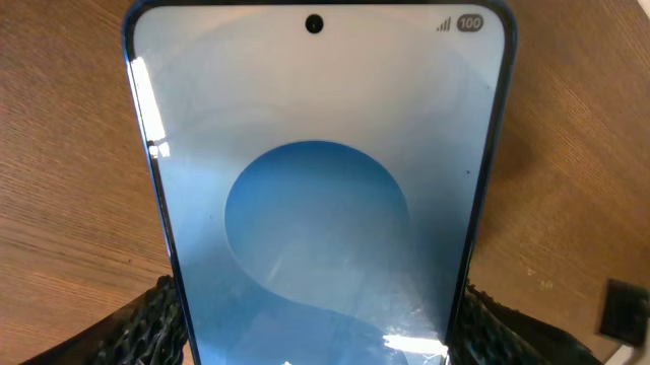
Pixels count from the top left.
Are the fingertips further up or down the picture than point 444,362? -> up
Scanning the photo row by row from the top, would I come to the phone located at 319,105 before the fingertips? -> yes
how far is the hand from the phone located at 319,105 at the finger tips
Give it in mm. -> 56 millimeters
